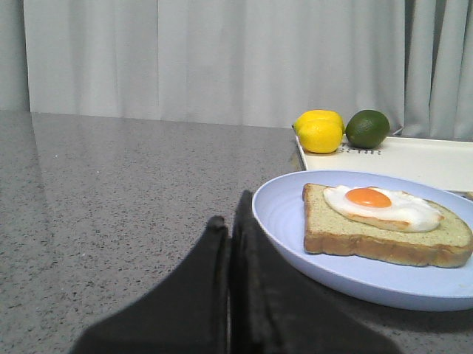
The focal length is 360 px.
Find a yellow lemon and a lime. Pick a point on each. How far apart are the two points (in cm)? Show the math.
Yellow lemon: pixel (321, 136), depth ~ 57.2 cm
Lime: pixel (366, 130), depth ~ 61.3 cm
Difference in the image plane ~ 8.7 cm
Depth difference = 61.3 - 57.2 = 4.1 cm
Straight-line distance = sqrt(difference in the image plane**2 + depth difference**2) = sqrt(8.7**2 + 4.1**2) = 9.6 cm
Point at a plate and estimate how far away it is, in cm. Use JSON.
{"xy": [401, 291], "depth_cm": 22.5}
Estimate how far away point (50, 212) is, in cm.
36.6
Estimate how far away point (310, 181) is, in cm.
41.3
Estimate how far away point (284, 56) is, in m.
0.740
